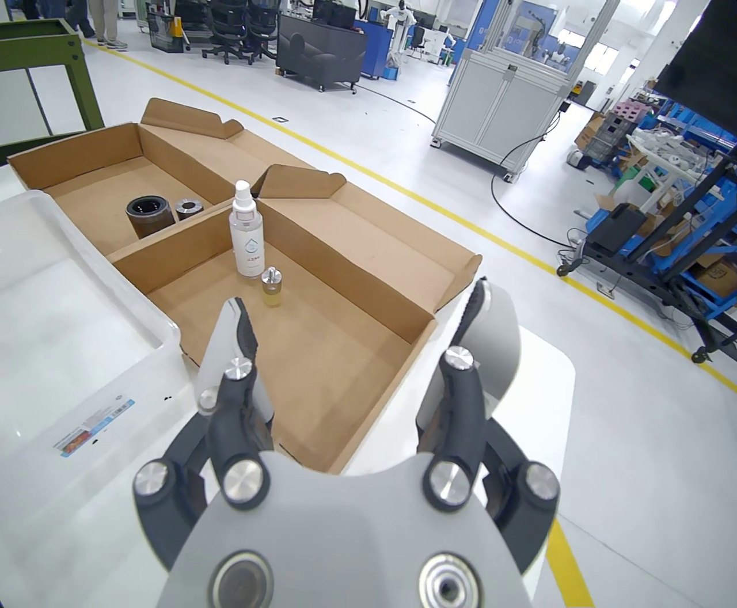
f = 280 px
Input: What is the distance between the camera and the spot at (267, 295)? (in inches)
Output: From the lens, the spot at (267, 295) is about 14.6in away.
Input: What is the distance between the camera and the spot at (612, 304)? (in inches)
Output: From the lens, the spot at (612, 304) is about 64.1in away.
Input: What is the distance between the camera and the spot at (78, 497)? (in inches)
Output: From the lens, the spot at (78, 497) is about 8.6in away.
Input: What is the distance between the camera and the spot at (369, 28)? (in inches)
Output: From the lens, the spot at (369, 28) is about 141.5in away.
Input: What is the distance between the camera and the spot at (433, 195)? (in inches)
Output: From the lens, the spot at (433, 195) is about 80.1in away.
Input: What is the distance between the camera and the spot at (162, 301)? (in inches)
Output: From the lens, the spot at (162, 301) is about 13.9in away.
